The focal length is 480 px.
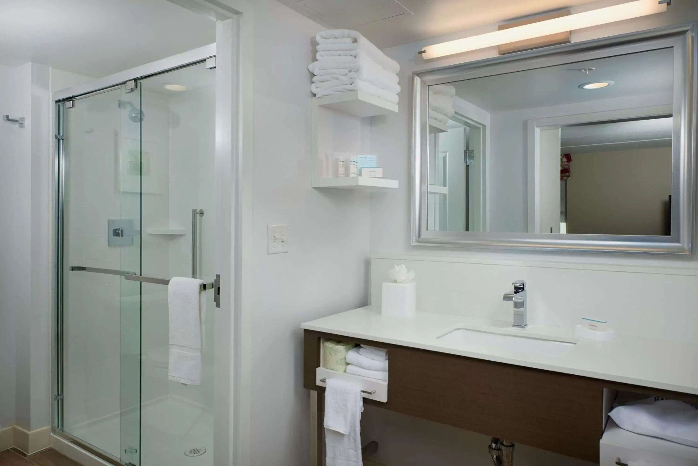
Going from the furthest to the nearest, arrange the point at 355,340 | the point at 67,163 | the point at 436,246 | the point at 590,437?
the point at 67,163, the point at 436,246, the point at 355,340, the point at 590,437

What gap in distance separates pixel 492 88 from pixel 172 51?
5.24ft

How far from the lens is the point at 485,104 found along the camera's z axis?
2.06m

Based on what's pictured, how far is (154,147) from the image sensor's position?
224 cm

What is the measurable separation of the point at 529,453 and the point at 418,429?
51 cm

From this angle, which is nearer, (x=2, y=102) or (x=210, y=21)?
(x=210, y=21)

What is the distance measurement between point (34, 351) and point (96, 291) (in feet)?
1.59

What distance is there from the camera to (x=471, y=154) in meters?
2.09

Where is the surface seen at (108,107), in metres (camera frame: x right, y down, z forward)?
(-1.22, -0.64, 2.42)

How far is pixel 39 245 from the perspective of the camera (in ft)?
8.50

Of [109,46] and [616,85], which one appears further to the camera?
[109,46]

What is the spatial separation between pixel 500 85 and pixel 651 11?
567 mm

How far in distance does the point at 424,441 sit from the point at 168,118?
1.90m

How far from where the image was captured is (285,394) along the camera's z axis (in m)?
1.92

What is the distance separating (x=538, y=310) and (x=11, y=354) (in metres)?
2.80

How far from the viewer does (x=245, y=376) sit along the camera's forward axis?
173cm

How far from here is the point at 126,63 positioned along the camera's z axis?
259 cm

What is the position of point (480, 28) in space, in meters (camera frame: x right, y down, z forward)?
(0.57, -0.88, 2.05)

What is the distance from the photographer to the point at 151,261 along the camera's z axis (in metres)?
2.24

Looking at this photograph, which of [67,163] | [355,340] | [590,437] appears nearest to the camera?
[590,437]

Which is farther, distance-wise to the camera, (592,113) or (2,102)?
(2,102)

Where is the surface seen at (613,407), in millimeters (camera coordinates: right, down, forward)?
(814, 537, 1465)

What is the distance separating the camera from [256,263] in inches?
69.4
